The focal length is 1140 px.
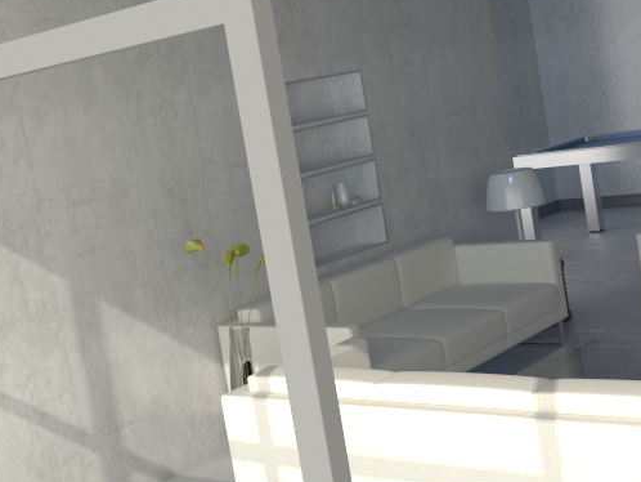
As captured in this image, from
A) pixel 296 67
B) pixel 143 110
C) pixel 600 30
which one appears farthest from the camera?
pixel 600 30

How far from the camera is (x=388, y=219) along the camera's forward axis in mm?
6562

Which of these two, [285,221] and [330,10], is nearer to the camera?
[285,221]

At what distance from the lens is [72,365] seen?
478 cm

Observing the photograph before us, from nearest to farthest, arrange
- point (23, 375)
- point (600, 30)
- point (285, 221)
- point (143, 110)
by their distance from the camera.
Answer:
1. point (285, 221)
2. point (23, 375)
3. point (143, 110)
4. point (600, 30)

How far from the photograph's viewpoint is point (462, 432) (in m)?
3.49

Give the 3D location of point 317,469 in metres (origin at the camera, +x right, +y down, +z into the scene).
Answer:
(0.00, 0.28, 1.43)

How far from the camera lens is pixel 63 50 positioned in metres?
1.57

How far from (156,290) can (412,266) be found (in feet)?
5.54

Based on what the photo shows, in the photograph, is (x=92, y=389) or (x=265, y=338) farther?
(x=265, y=338)

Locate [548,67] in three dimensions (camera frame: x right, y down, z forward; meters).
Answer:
(2.21, -1.69, 11.30)

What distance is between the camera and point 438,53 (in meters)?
7.04

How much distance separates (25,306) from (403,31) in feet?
10.3

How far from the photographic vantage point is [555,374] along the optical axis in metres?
5.19

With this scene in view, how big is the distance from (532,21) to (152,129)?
6932 millimetres

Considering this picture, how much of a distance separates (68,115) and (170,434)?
1524 millimetres

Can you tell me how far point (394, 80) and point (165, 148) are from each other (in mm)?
1897

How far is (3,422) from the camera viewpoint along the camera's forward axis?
4.50 meters

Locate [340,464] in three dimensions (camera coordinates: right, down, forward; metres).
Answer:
(0.02, 0.28, 1.43)

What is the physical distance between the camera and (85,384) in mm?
4832

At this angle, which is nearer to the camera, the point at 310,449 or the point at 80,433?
the point at 310,449

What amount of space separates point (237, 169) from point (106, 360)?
1.23m

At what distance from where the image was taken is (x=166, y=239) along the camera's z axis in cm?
523
